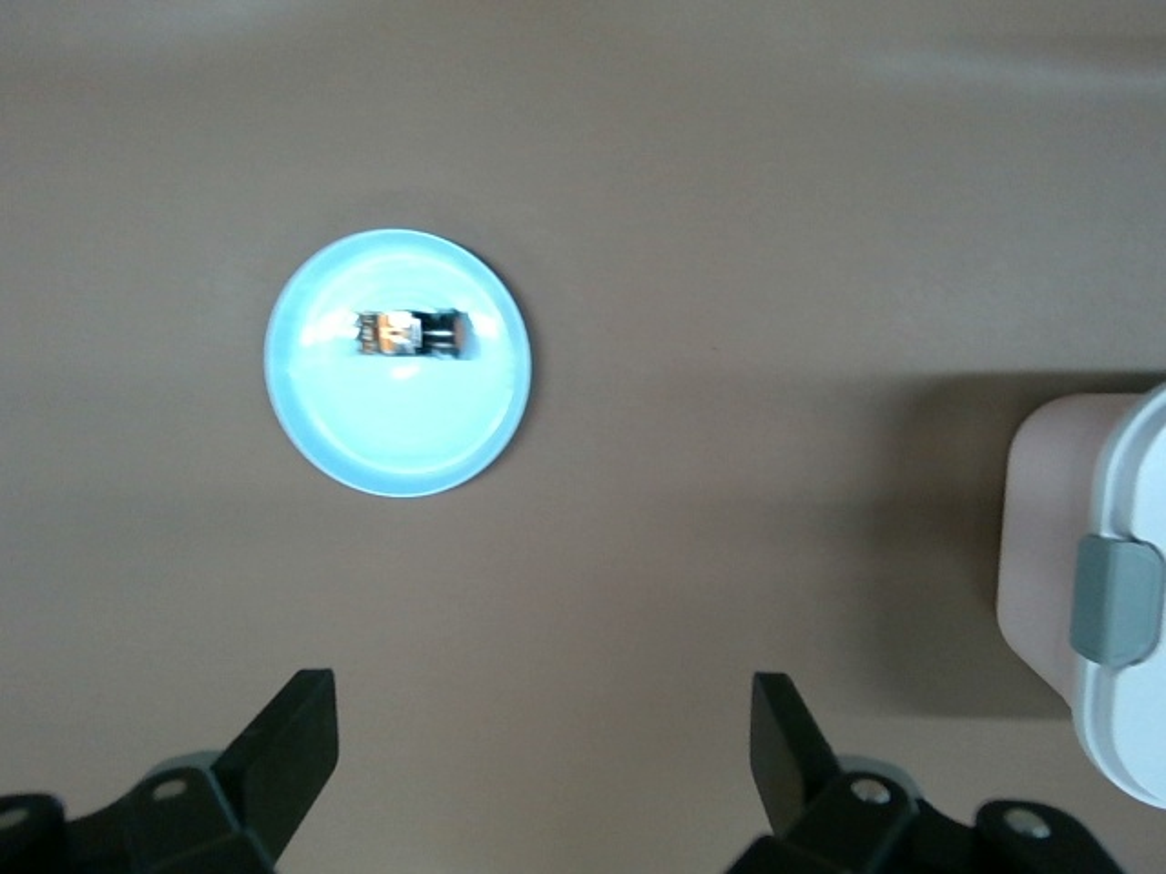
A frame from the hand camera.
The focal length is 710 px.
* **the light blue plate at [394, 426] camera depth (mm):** 508
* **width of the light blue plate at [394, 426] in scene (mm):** 187
